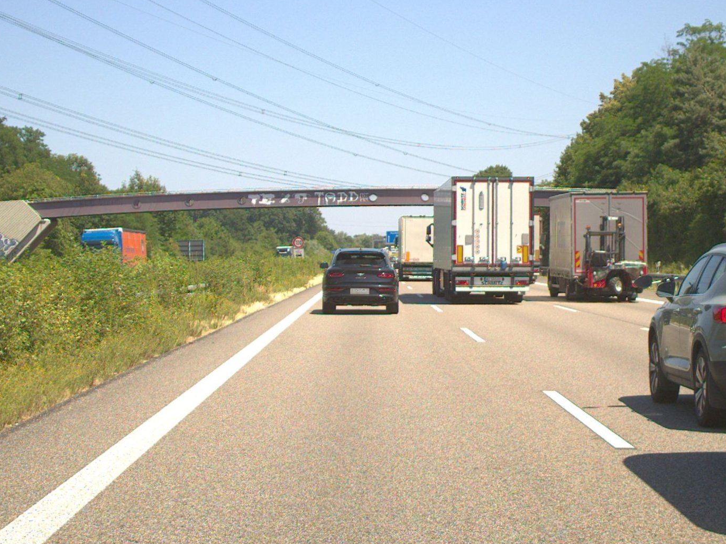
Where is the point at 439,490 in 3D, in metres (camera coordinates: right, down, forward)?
(0.49, 1.39, 11.59)

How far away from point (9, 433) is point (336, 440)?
9.17ft

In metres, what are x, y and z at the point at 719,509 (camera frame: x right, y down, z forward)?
(2.13, 1.41, 10.83)

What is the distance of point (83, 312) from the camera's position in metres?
23.5

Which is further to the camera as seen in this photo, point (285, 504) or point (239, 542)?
point (285, 504)

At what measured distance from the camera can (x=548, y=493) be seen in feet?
38.1

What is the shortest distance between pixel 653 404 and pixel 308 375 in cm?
567

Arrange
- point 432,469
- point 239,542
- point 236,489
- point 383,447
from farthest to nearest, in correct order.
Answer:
point 383,447, point 432,469, point 236,489, point 239,542

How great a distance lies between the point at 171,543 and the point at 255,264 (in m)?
47.4

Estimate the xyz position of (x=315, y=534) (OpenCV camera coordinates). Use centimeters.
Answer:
(-26, 144, 997)

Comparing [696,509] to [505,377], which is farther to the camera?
[505,377]

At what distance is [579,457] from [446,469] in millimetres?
1300

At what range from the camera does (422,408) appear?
17.9m

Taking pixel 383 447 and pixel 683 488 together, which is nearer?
pixel 683 488

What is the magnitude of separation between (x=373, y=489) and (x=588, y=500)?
1.47 metres

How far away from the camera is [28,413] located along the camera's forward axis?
16.0 m

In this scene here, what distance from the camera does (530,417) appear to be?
16.9 meters

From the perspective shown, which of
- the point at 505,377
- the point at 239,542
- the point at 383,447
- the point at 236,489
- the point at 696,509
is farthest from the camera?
the point at 505,377

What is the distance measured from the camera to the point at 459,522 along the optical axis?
10385 millimetres

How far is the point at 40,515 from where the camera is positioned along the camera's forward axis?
34.4ft

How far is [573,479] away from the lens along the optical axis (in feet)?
40.6

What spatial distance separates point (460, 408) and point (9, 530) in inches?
332

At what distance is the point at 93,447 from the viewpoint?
14.3m
